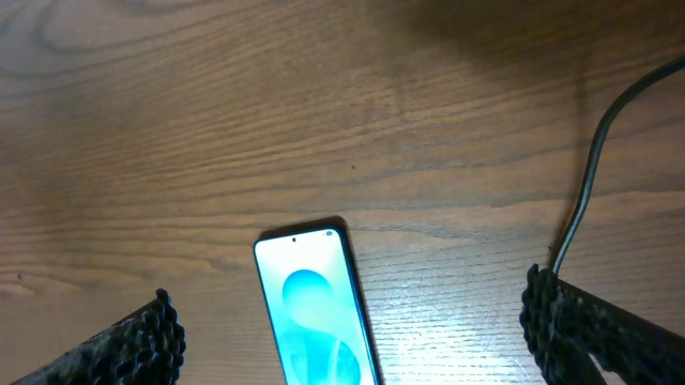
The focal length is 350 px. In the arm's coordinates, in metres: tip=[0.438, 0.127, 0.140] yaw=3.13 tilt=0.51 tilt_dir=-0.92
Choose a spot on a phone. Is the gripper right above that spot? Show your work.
Phone: pixel (303, 252)
Going straight down, the gripper lands at: (411, 236)
Gap right in the picture ~ -0.077 m
Gap up in the picture ~ -0.016 m
Picture right, in the arm's axes = (cos(yaw), sin(yaw)) = (cos(3.13), sin(3.13)) = (-1.000, 0.012)
Picture up, in the arm's axes = (-sin(yaw), cos(yaw)) = (-0.012, -1.000)
Move = gap right * picture right + gap up * picture up = -0.077 * (-1.000, 0.012) + (-0.016) * (-0.012, -1.000) = (0.077, 0.015) m
Target = tip + move = (0.438, 0.127) + (0.077, 0.015) = (0.515, 0.142) m
Length of the move = sqrt(0.077**2 + 0.015**2) = 0.078 m
Lined up (within 0.02 m)? 0.078 >= 0.02, so no
